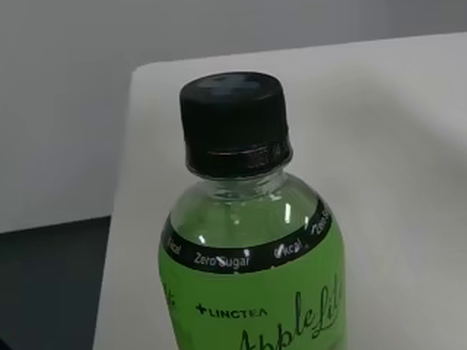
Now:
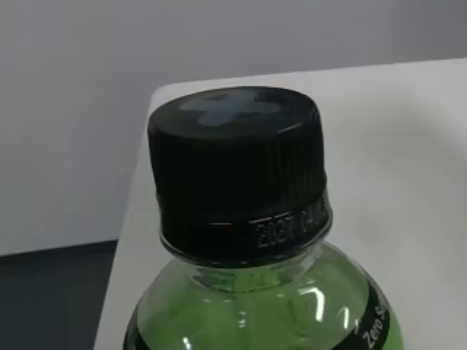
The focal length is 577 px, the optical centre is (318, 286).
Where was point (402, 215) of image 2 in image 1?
[363, 180]
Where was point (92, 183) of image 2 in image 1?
[68, 165]
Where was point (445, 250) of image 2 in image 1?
[400, 209]
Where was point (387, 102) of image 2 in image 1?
[351, 81]
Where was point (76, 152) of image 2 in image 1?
[52, 135]
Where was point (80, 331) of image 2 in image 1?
[63, 310]
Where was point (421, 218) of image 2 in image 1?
[379, 182]
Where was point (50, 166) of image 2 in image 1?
[26, 150]
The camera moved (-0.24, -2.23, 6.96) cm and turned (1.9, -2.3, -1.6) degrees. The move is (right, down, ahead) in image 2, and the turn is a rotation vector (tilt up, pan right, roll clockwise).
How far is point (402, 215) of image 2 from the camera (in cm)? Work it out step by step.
In image 1: (363, 180)
Lens distortion: small
Without the rotation = (363, 180) rotated by (-1.9, 2.3, 1.6) degrees = (389, 201)
Disparity in y = 201 − 215 = -14 px
Pixels from centre = 201 − 286 = -85 px
Depth = (focal length × move down − pixels from centre × move ahead) / disparity = (577 × (-2.23) − (-85) × 6.96) / (-14) = (-1286.71 − (-591.6)) / (-14) = -695.11 / (-14) = 49.7 cm
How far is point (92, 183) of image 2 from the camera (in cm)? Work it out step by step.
In image 1: (68, 165)
Lens distortion: small
Without the rotation = (68, 165) rotated by (-1.9, 2.3, 1.6) degrees = (100, 180)
Disparity in x = 100 − 92 = 8 px, too small to triangulate
Estimated depth ≈ 178.0 cm
